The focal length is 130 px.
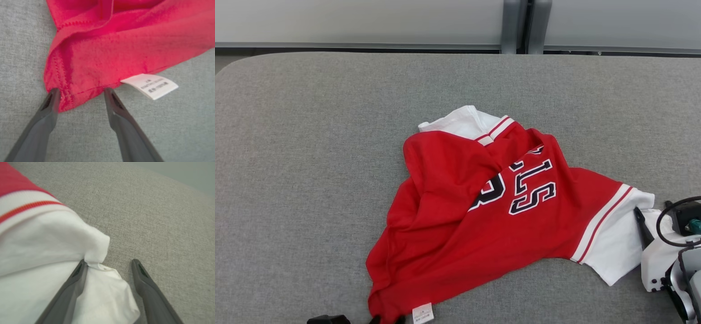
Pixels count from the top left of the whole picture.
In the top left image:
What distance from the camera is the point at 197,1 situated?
0.165 metres

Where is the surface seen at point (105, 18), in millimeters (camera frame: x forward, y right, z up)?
(103, -1, 49)

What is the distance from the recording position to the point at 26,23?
0.087 meters

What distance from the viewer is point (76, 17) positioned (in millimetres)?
98

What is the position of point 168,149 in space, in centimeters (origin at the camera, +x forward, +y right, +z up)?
(13.9, 6.0, -6.8)

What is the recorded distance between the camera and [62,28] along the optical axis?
94 millimetres

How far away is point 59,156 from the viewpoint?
0.299ft

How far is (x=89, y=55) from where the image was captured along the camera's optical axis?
0.104m

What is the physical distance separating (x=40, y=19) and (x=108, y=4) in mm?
52

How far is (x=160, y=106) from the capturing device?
5.42 inches

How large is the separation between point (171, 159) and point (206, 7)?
6.93 inches

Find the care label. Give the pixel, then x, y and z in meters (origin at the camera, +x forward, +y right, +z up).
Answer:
(150, 85), at (0.100, 0.031, -0.003)

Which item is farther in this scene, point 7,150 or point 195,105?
point 195,105

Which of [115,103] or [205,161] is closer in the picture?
[115,103]

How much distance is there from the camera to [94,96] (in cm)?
10.7

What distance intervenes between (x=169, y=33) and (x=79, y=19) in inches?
3.33

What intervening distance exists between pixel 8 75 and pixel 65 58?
0.042 meters

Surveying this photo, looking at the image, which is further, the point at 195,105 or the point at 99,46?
the point at 195,105
